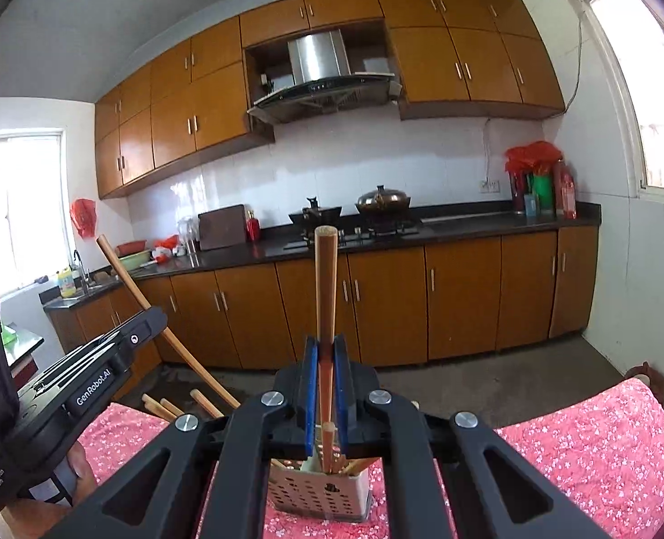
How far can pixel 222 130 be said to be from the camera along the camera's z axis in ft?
4.90

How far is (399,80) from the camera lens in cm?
134.7

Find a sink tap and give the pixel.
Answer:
(80, 263)

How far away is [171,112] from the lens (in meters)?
1.50

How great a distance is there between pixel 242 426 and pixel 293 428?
0.58 inches

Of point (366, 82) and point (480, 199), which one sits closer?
point (366, 82)

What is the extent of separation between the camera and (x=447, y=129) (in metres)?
1.63

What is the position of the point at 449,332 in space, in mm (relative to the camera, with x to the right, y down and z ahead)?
(646, 341, 1405)

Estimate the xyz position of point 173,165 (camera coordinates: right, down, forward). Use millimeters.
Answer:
(-1166, -773, 1714)

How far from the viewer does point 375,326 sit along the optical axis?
1461mm

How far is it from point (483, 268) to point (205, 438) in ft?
4.81

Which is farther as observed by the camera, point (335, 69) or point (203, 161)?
point (203, 161)

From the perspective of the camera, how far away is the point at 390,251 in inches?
52.74

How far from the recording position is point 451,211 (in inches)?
69.33

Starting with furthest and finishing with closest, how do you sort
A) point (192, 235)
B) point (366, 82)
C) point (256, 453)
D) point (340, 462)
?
1. point (192, 235)
2. point (366, 82)
3. point (340, 462)
4. point (256, 453)

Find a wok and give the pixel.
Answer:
[315,215]

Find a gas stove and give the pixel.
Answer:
(358, 236)

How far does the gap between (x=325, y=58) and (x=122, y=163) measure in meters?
1.74

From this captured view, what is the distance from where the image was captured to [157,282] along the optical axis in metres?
1.62

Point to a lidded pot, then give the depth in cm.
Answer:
(383, 200), 145.9 cm

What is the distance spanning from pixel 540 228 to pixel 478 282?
473 mm
